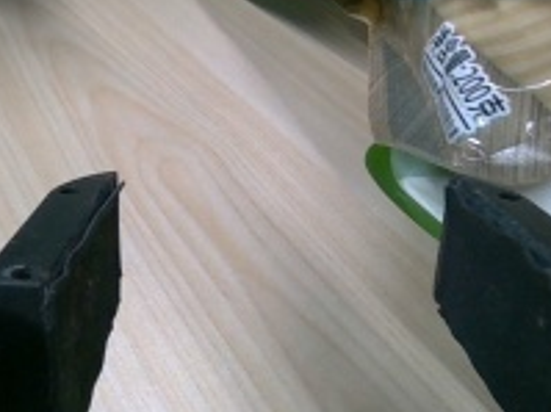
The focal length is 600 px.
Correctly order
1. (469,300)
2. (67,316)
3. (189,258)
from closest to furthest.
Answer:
(67,316)
(469,300)
(189,258)

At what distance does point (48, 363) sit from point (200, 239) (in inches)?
4.59

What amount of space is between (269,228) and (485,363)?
0.097 m

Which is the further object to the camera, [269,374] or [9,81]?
[9,81]

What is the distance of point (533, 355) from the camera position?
7.8cm

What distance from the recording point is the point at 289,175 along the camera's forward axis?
0.187 metres

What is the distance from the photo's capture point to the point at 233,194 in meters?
0.189

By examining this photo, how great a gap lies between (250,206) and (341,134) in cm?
3.7

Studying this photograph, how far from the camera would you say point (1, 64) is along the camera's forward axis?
25.3cm

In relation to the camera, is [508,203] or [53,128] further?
[53,128]

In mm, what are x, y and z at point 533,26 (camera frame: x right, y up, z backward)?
(57, 40, -136)

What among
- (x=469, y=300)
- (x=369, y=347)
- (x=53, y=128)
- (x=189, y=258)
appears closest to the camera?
(x=469, y=300)

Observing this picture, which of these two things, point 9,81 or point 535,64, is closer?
point 535,64

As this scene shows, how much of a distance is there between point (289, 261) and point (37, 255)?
0.351 ft

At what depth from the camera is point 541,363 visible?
0.077 m

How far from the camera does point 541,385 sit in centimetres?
7.7

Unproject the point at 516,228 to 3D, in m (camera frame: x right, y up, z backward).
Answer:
(0.031, -0.003, -0.083)

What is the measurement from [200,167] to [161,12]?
8.4 cm

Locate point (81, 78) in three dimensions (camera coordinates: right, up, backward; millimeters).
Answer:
(-78, 51, -235)

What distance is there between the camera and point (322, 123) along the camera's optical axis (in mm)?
194

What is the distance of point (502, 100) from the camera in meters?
0.128

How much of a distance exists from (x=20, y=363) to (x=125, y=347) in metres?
0.108

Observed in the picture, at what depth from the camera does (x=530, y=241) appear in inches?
3.13
